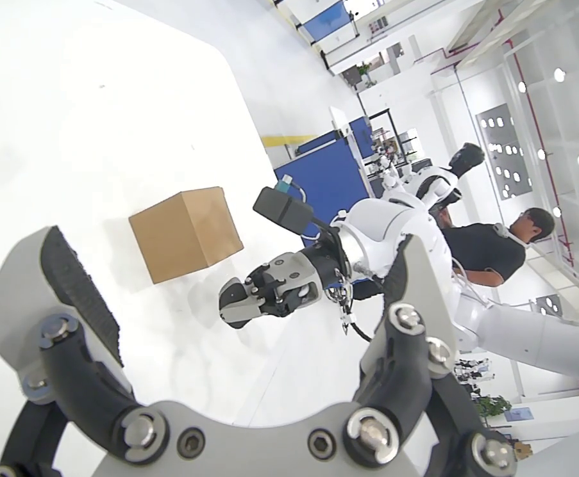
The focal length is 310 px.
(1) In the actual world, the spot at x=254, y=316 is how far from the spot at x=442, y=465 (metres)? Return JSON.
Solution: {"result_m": 0.280}
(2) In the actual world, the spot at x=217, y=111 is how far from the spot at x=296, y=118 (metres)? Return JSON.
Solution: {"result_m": 3.604}
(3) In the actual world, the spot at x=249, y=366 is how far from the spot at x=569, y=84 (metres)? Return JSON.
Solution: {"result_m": 7.786}
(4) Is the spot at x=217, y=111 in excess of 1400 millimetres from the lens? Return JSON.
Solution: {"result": false}
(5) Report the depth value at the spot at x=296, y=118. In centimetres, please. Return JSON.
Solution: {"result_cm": 394.7}
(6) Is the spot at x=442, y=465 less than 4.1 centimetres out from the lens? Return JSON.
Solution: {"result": false}
